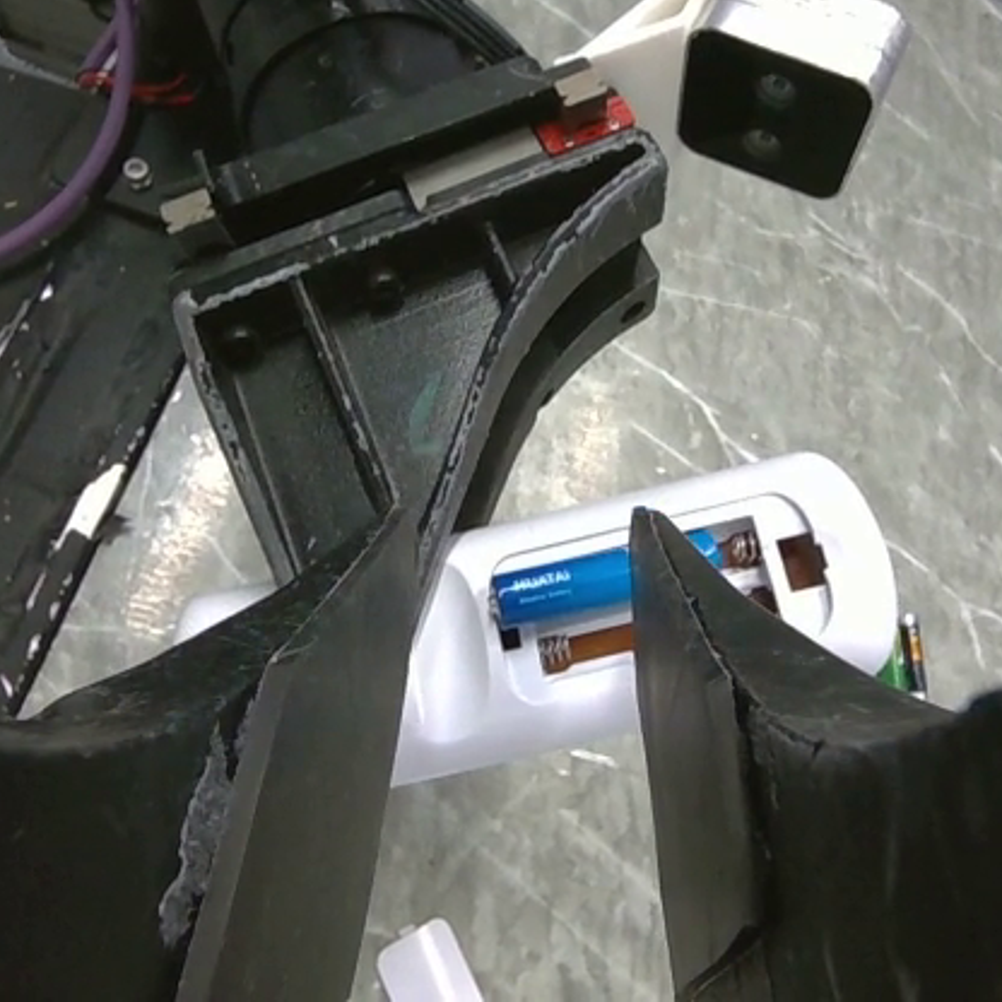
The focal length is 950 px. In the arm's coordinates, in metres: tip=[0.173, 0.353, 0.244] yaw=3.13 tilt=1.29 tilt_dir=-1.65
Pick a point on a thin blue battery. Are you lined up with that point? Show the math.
Thin blue battery: at (574, 586)
Spot straight below the gripper: (481, 586)
Error right in the picture ≈ 0.017 m
Error up in the picture ≈ -0.001 m
Picture right, in the arm's axes = (cos(yaw), sin(yaw)) = (cos(3.13), sin(3.13)) = (-1.000, 0.012)
Picture up, in the arm's axes = (-sin(yaw), cos(yaw)) = (-0.012, -1.000)
Move = error right · picture right + error up · picture up = 0.017 · (-1.000, 0.012) + (-0.001) · (-0.012, -1.000) = (-0.017, 0.001) m
Target = tip + move = (0.173, 0.353) + (-0.017, 0.001) = (0.156, 0.354) m
Distance to move = √((-0.017)² + 0.001²) = 0.017 m
Lined up (within 0.02 m)? 0.017 < 0.02, so yes
